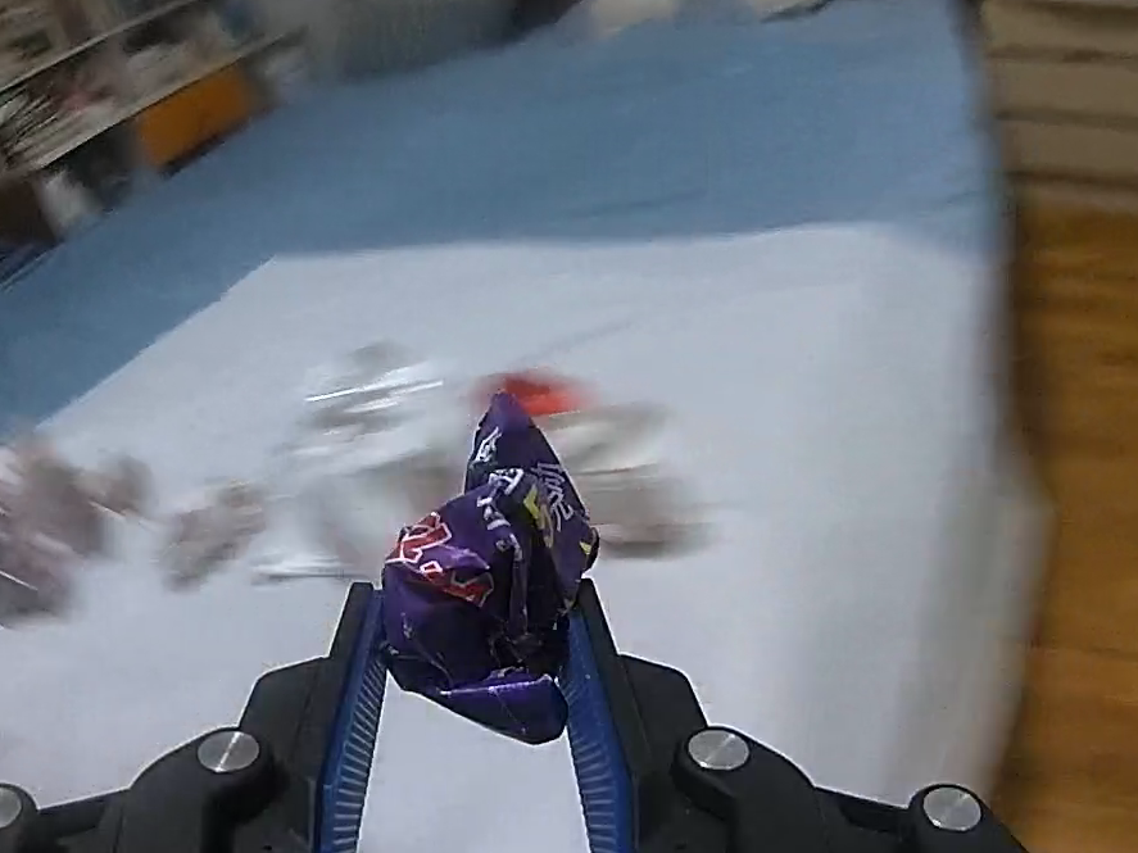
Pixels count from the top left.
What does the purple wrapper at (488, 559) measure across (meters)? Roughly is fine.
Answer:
Close to 0.03m.
